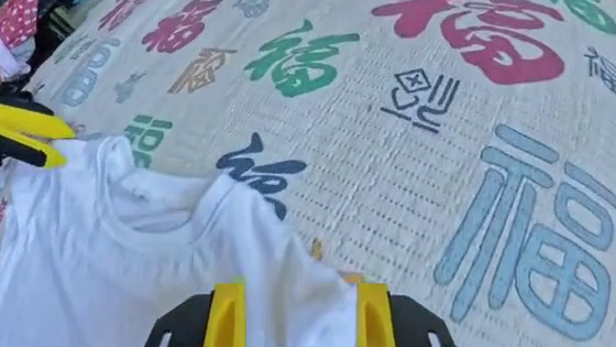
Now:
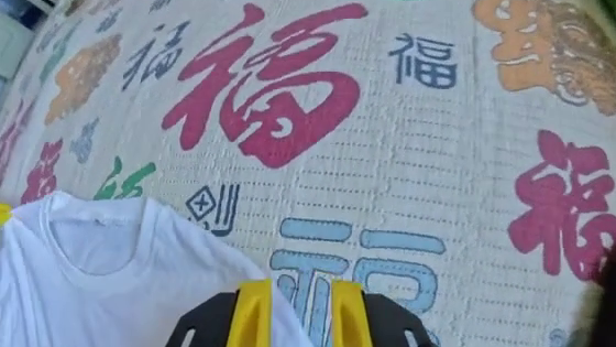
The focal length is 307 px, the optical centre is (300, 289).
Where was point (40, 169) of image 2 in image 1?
[180, 17]
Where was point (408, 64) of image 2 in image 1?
[596, 68]
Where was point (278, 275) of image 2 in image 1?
[487, 168]
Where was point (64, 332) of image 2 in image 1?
[158, 164]
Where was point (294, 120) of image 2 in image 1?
[513, 59]
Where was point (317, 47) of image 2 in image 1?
[527, 22]
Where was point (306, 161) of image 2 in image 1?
[523, 91]
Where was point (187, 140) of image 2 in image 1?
[403, 30]
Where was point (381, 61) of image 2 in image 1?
[577, 55]
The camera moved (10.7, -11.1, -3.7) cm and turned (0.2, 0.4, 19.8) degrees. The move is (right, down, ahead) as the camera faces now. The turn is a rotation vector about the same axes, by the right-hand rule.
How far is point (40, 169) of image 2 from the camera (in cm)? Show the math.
In image 1: (180, 17)
Lens distortion: too large to triangulate
Depth: about 34.2 cm
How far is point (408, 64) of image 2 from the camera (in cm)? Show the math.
In image 1: (596, 68)
Lens distortion: too large to triangulate
Depth: about 19.9 cm
